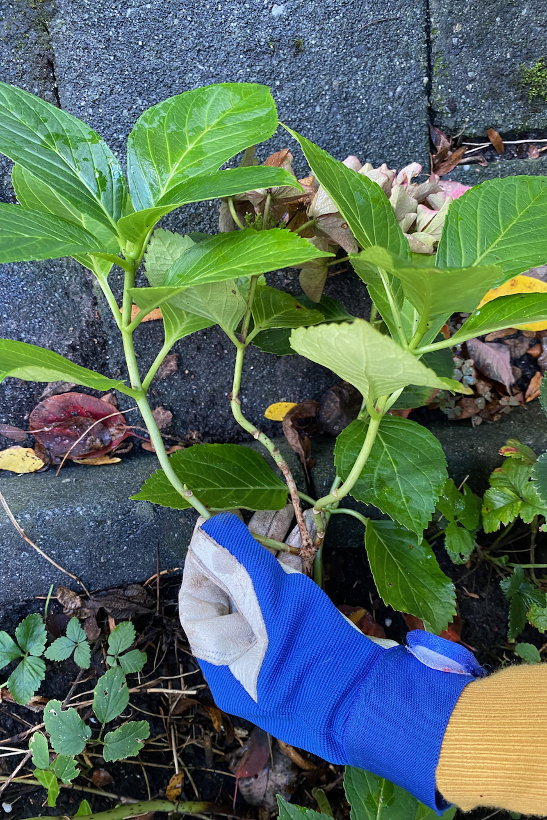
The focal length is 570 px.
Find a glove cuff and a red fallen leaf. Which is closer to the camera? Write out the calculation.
Glove cuff: at (409, 712), depth ≈ 32.0 cm
Red fallen leaf: at (77, 424), depth ≈ 42.8 cm
Comparison: 32.0 < 42.8
Answer: glove cuff
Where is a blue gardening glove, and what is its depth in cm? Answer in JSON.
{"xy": [316, 662], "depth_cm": 32.8}
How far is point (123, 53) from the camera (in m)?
0.409
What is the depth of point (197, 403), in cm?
44.2
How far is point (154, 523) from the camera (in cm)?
41.0
